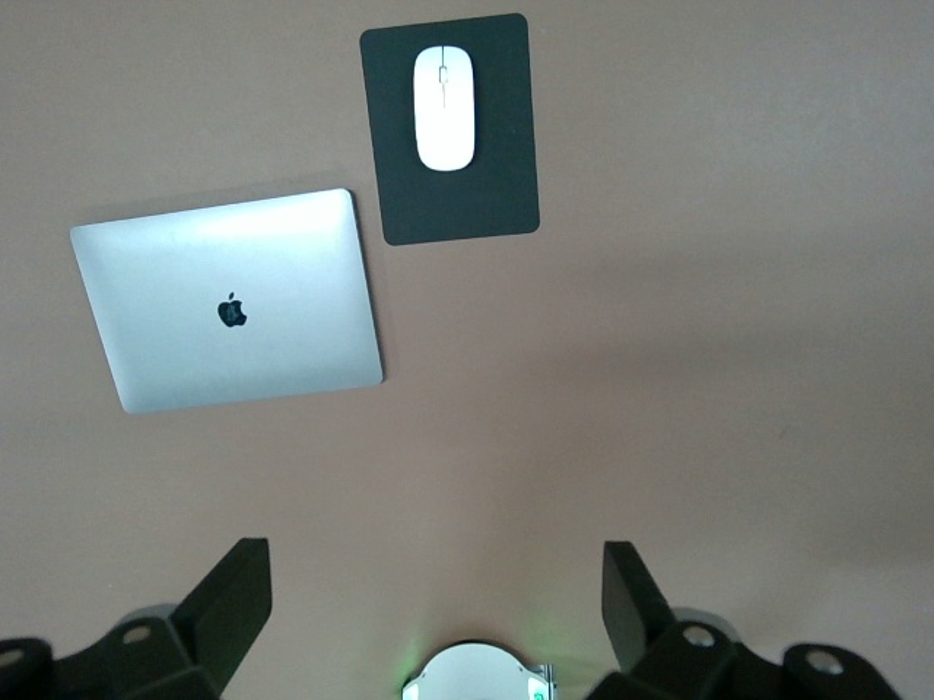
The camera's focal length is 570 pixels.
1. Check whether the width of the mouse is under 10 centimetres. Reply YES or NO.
YES
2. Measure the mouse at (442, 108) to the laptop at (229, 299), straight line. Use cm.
~30.0 centimetres
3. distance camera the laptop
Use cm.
~60.8 centimetres
